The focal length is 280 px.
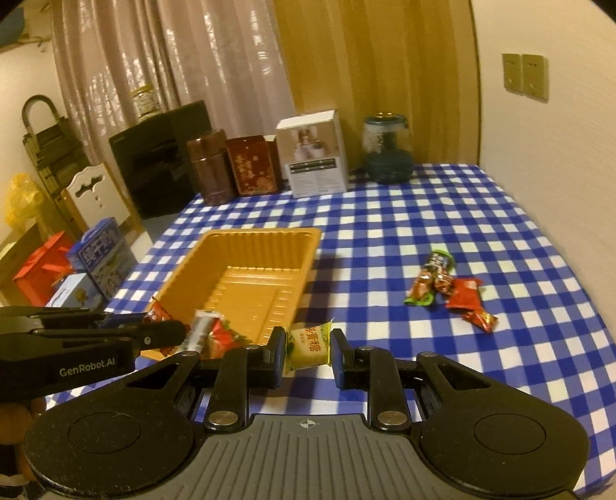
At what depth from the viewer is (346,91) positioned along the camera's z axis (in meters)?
0.64

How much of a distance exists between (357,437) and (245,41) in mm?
1762

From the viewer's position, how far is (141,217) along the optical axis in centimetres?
106.2

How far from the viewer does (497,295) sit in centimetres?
34.7

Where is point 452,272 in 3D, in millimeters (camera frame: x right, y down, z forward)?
(226, 9, 405)

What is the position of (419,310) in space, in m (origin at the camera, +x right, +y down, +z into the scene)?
(0.152, 0.059, 0.364)

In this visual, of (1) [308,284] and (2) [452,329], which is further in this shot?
(1) [308,284]

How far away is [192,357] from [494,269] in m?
0.45

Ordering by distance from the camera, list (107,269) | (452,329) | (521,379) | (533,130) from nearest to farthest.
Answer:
(521,379) → (452,329) → (533,130) → (107,269)

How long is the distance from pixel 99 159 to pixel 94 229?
140.1 centimetres

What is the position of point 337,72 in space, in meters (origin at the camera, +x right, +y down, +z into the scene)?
(0.079, -0.494, 0.610)

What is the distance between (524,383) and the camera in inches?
9.35

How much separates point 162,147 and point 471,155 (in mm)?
1003

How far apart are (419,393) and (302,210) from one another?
0.60 m

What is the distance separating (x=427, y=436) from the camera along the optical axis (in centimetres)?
4.9

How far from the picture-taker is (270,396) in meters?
0.30

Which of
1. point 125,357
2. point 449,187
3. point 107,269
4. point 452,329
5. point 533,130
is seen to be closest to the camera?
point 125,357

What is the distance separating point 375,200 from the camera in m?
0.62

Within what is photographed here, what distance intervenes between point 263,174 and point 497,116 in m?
0.63

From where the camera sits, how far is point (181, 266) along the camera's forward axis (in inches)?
17.09

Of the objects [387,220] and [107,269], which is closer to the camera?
[387,220]

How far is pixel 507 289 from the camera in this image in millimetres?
351

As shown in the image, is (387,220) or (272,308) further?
(387,220)
